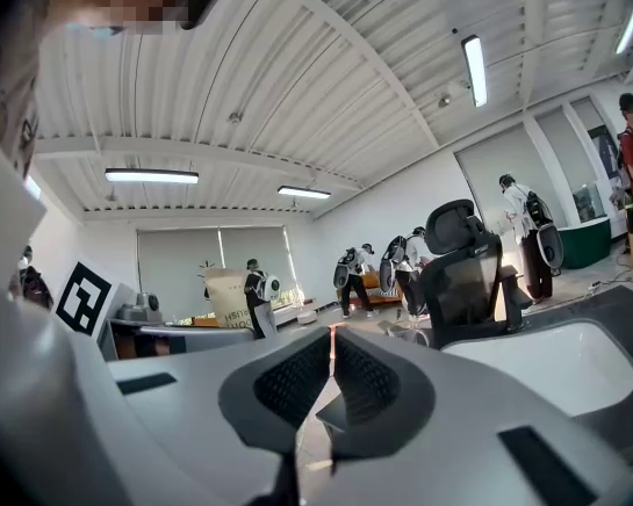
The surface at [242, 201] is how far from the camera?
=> I'd estimate 3.606 m.
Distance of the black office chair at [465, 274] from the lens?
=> Somewhere near 0.543 m.
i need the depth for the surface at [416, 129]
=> The surface at [416, 129] sits about 2.205 m away.
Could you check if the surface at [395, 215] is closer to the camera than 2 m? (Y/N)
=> N
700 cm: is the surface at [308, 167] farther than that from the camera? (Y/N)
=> N
